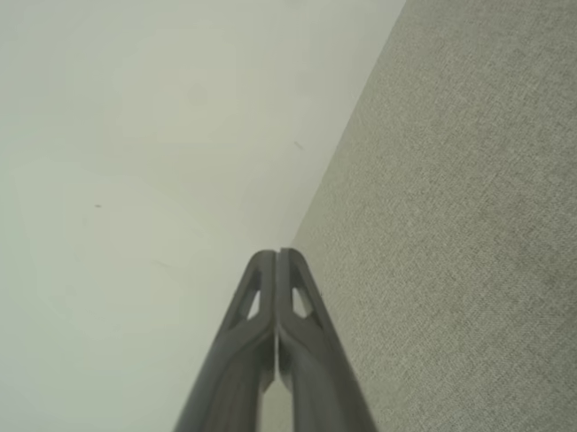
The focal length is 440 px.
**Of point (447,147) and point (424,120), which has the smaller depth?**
point (447,147)

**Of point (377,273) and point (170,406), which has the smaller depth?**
point (377,273)

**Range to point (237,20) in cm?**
55.1cm

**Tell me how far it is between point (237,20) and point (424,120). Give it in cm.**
32.7cm

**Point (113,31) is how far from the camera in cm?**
54.4cm

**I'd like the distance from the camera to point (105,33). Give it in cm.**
54.3cm

